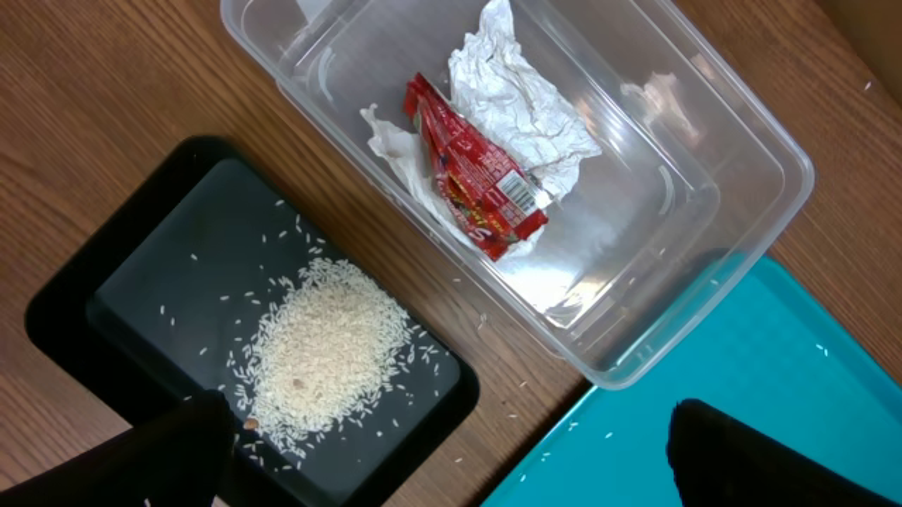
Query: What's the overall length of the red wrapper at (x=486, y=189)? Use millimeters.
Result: Approx. 130 mm.
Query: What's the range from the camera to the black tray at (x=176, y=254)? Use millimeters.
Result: Approx. 340 mm.
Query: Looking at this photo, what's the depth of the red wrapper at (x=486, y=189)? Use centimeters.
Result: Approx. 31.5 cm.
